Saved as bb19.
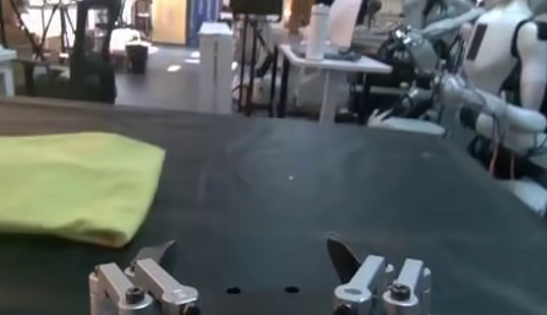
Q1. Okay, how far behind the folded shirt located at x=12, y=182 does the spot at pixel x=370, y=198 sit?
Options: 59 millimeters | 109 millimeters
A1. 109 millimeters

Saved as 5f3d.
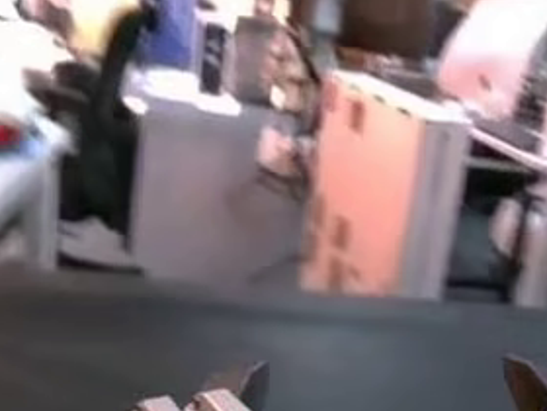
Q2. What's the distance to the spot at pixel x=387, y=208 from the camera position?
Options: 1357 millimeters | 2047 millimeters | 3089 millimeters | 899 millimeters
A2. 1357 millimeters

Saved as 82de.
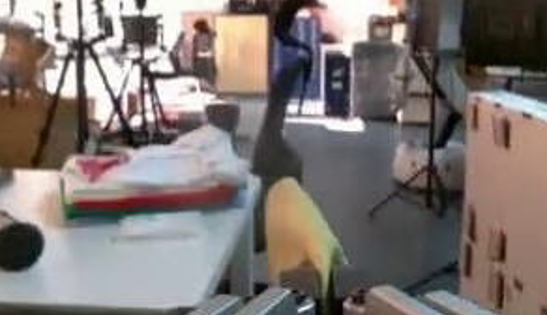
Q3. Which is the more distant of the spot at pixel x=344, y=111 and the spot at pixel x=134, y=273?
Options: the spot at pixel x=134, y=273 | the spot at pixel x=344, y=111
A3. the spot at pixel x=344, y=111

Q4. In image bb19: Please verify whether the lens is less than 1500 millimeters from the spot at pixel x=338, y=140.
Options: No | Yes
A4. Yes

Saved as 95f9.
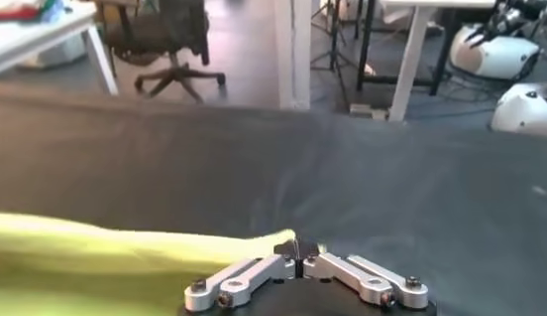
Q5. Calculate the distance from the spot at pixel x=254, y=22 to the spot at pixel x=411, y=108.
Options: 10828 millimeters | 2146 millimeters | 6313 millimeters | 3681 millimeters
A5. 2146 millimeters

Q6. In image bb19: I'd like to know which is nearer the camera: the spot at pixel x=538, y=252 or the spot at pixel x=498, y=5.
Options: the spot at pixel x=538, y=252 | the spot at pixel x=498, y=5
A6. the spot at pixel x=538, y=252

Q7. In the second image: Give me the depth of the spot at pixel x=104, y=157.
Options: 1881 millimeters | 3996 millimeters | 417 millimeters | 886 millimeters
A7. 1881 millimeters

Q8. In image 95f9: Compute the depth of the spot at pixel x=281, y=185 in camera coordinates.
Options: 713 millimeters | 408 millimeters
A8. 408 millimeters

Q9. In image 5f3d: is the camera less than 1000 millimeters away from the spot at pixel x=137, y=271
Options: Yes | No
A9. No

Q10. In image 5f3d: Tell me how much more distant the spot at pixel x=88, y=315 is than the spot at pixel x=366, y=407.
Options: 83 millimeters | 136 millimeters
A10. 83 millimeters

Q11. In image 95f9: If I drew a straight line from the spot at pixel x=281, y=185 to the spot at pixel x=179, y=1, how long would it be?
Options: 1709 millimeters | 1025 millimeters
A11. 1709 millimeters

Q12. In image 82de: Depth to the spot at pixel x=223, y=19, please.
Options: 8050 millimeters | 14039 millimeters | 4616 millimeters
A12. 8050 millimeters

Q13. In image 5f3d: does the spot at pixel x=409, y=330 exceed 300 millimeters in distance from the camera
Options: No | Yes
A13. Yes

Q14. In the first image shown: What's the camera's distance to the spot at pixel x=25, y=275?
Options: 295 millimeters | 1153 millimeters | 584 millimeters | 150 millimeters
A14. 295 millimeters

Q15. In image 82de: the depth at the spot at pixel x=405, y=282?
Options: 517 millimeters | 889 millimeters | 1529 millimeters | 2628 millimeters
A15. 2628 millimeters

